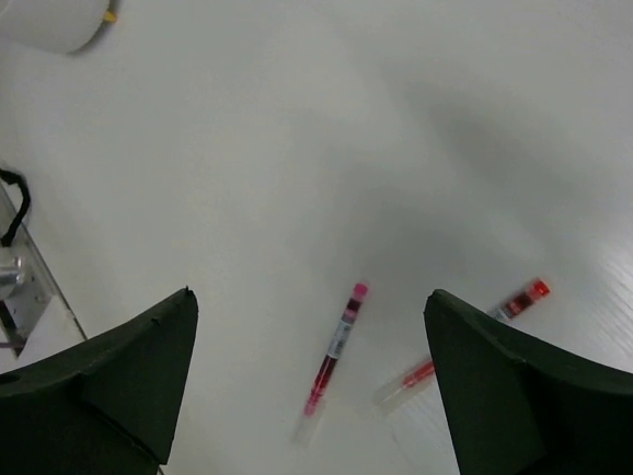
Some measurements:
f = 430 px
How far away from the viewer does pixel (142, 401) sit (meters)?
0.102 m
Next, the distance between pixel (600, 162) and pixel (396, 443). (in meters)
0.226 m
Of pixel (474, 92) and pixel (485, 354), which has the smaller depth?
pixel (485, 354)
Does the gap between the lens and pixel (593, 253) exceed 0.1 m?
yes
